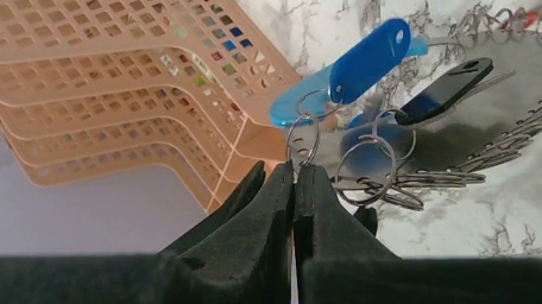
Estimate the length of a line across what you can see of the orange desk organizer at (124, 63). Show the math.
Physical size ≈ 34.9 cm
Edges: (2, 127), (278, 54)
Size in pixels = √((278 - 2)² + (127 - 54)²) = 285 px
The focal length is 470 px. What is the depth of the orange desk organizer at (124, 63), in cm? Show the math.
Distance from the camera = focal length · physical size / size in pixels = 470 · 34.9 / 285 = 57.6 cm
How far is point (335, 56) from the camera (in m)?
0.502
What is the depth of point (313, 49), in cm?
52.4
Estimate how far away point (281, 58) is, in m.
0.568
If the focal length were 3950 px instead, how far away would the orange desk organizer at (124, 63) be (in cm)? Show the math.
Distance from the camera = focal length · physical size / size in pixels = 3950 · 34.9 / 285 = 483.7 cm
